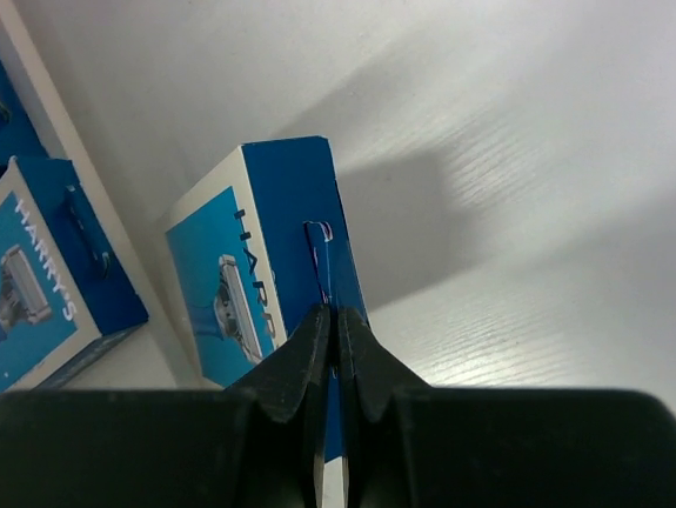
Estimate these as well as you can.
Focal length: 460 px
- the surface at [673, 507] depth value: 29 mm.
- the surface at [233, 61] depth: 292 mm.
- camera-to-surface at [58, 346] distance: 254 mm.
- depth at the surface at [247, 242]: 157 mm.
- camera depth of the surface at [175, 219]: 235 mm.
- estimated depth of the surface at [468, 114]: 235 mm.
